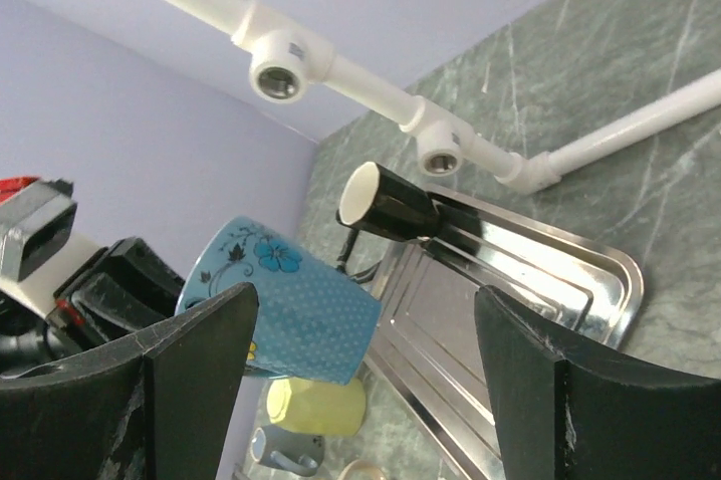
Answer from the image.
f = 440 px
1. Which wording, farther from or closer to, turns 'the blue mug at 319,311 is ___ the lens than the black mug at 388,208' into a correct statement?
Closer to.
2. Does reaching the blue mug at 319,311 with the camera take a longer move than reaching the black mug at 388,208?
No.
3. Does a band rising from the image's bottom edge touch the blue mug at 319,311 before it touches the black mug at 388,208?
Yes.
